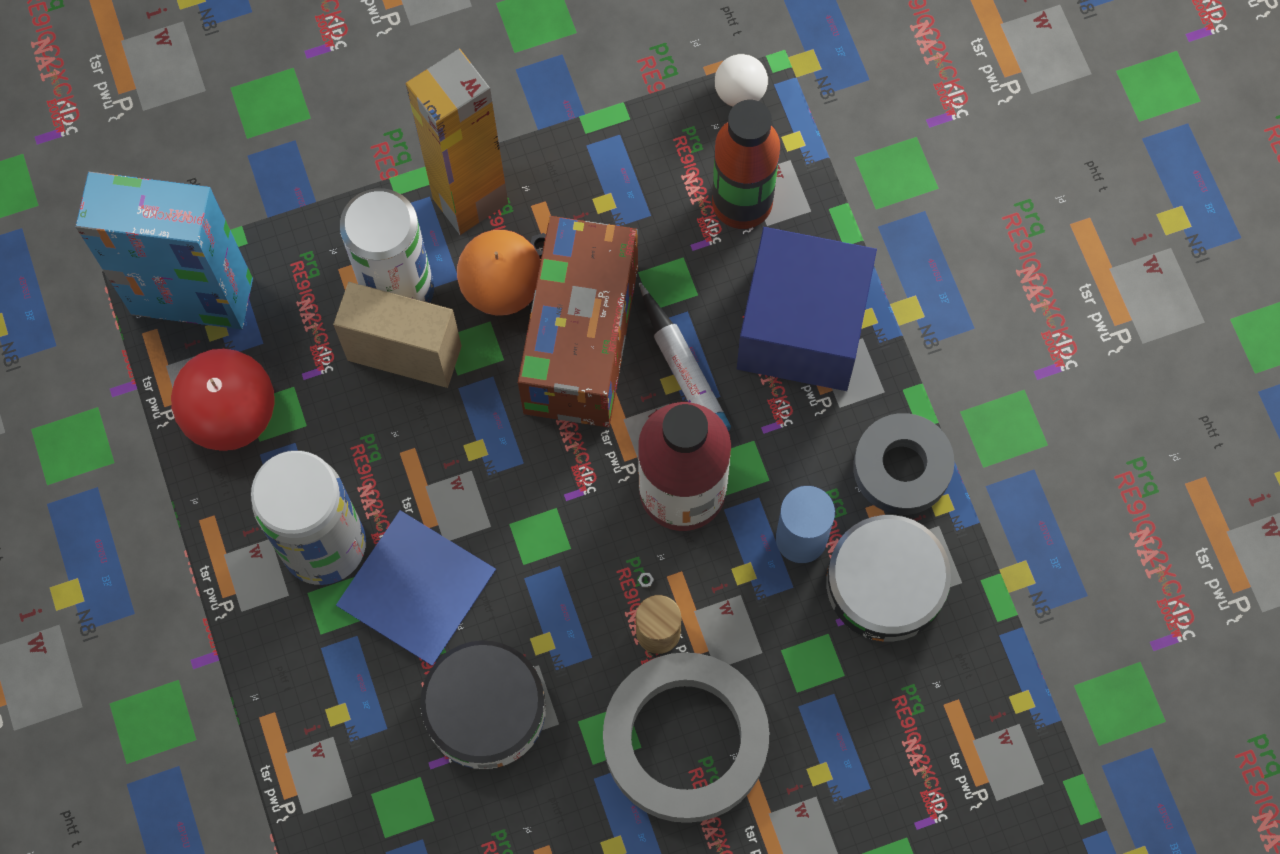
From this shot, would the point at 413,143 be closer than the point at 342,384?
No

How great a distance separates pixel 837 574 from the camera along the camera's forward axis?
5.172 feet

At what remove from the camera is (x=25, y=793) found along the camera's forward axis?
2385mm

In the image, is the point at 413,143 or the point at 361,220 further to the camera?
the point at 413,143

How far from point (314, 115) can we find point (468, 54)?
0.192 meters

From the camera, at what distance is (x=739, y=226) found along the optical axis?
5.536ft

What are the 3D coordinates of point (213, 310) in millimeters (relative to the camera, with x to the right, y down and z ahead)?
(-308, -84, 1637)

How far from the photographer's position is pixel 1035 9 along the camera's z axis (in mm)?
2651

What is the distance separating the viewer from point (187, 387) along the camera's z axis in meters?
1.592

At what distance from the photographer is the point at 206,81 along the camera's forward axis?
263.0 centimetres

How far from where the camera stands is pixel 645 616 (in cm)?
155.7

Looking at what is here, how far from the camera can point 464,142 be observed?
1.558 metres

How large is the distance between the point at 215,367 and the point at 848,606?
0.473 meters

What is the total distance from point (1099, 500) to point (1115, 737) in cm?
26.0

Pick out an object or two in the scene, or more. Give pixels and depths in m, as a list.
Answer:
- bottle [745,166]: 1.590 m
- marker [681,358]: 1.642 m

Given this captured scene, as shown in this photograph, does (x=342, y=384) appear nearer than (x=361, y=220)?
No

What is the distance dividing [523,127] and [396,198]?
1.071 m

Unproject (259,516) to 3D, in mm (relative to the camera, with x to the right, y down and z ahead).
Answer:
(-249, 59, 1483)
